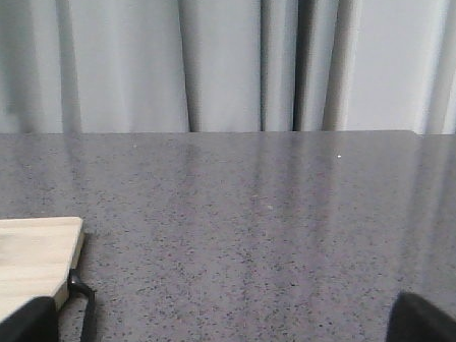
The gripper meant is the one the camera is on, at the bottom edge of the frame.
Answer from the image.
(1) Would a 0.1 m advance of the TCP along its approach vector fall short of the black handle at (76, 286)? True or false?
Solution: True.
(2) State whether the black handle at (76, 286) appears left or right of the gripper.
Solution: Left.
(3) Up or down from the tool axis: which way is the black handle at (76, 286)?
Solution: Down.
